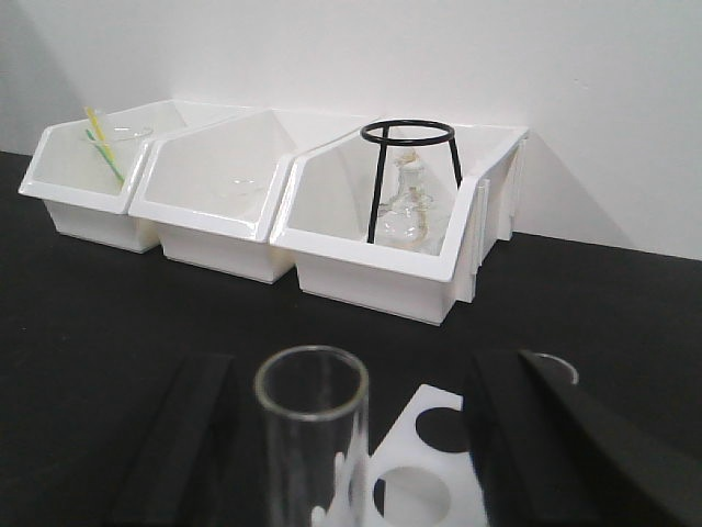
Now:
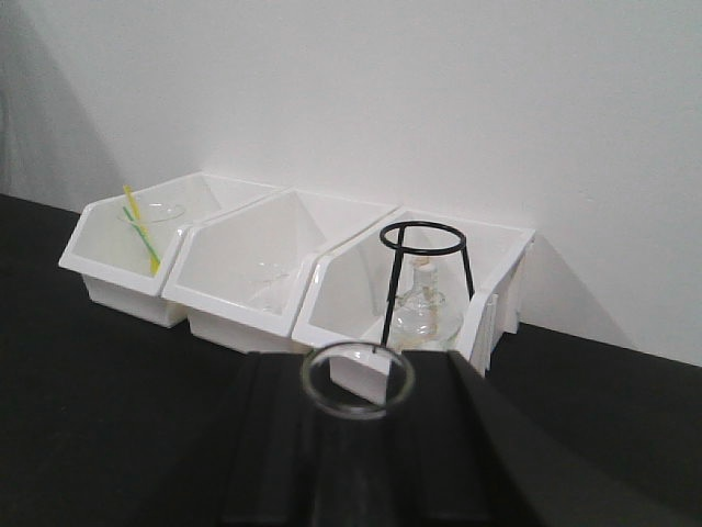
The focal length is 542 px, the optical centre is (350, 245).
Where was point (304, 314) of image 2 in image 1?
[282, 217]
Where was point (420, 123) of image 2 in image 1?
[400, 19]
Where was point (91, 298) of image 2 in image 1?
[58, 229]
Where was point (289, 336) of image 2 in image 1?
[266, 241]
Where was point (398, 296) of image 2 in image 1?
[384, 202]
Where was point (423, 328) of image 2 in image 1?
[412, 231]
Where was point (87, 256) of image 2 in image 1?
[48, 181]
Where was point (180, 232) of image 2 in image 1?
[145, 145]
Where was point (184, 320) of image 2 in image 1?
[157, 244]
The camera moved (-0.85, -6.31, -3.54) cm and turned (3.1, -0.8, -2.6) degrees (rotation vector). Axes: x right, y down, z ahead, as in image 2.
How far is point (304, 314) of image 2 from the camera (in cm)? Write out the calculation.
Same point in image 1: (282, 217)
Lens distortion: small
Without the rotation = (282, 217) rotated by (-3.1, 0.8, 2.6) degrees = (290, 243)
Shift in y = 243 - 314 = -71 px
Pixels from centre = 243 - 245 = -2 px
Depth = (focal length * move down - pixels from centre * move ahead) / shift = (542 * (-6.31) - (-2) * (-3.54)) / (-71) = (-3420.02 - 7.08) / (-71) = -3427.1 / (-71) = 48.3 cm
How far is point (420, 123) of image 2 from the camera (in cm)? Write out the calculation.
Same point in image 1: (400, 19)
Lens distortion: small
Without the rotation = (400, 19) rotated by (-3.1, 0.8, 2.6) degrees = (416, 55)
Shift in y = 55 - 123 = -68 px
Pixels from centre = 55 - 245 = -190 px
Depth = (focal length * move down - pixels from centre * move ahead) / shift = (542 * (-6.31) - (-190) * (-3.54)) / (-68) = (-3420.02 - 672.6) / (-68) = -4092.62 / (-68) = 60.2 cm
